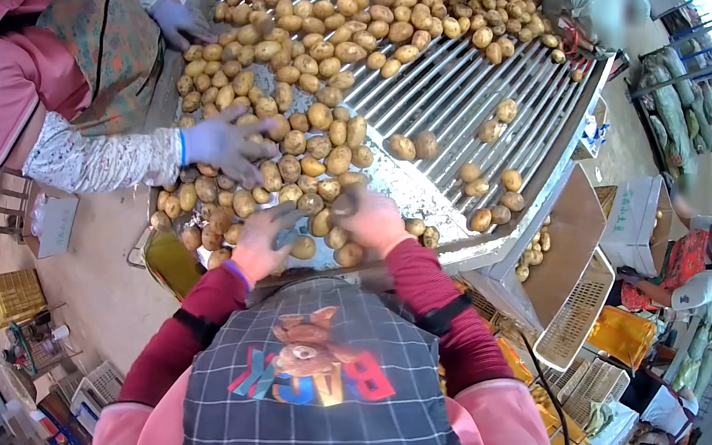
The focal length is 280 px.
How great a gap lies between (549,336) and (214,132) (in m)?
1.48

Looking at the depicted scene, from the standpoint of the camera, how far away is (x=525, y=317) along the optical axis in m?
0.57

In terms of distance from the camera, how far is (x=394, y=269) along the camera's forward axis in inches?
16.32

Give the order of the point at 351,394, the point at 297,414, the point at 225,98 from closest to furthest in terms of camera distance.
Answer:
the point at 297,414
the point at 351,394
the point at 225,98

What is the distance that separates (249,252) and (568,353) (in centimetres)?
130.0

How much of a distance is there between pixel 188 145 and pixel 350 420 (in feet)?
1.47

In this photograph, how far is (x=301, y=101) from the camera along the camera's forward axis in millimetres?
533

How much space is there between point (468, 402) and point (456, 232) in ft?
1.29

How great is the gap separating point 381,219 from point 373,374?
24.8cm

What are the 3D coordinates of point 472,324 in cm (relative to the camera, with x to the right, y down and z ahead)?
(15.1, 13.5, 33.4)

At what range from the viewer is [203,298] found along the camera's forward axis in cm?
35.5

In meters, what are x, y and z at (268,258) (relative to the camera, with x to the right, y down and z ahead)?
(-0.130, 0.054, 0.405)

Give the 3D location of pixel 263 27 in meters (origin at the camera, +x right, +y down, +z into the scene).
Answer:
(-0.192, -0.399, 0.458)

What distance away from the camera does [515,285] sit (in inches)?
22.47

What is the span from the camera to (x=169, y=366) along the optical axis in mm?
269

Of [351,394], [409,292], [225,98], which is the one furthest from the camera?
[225,98]

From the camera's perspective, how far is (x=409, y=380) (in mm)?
224

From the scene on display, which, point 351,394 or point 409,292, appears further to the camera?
point 409,292

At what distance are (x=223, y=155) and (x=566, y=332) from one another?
1469mm

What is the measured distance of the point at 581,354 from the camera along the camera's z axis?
124.6cm

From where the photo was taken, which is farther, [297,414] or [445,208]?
[445,208]

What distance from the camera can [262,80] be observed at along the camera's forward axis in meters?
0.52

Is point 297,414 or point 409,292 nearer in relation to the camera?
point 297,414
